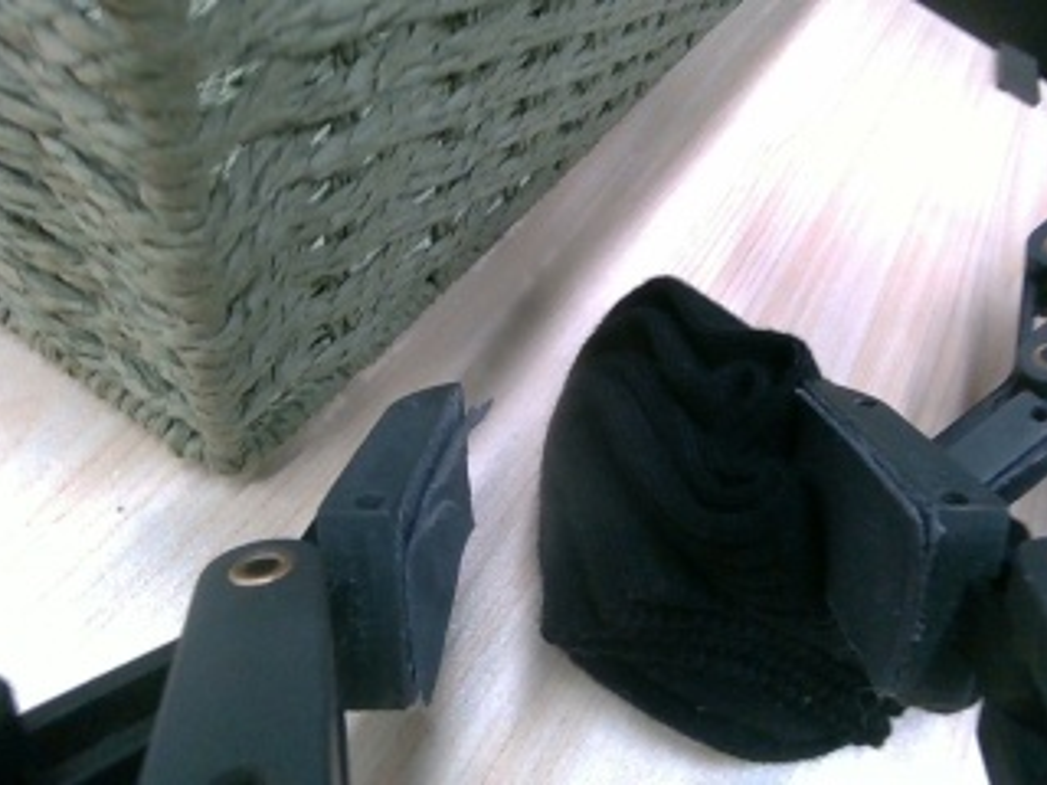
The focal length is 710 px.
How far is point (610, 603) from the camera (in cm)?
9.4
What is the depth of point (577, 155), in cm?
19.4
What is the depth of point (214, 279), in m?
0.085
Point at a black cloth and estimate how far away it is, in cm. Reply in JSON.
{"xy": [682, 528], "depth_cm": 9.1}
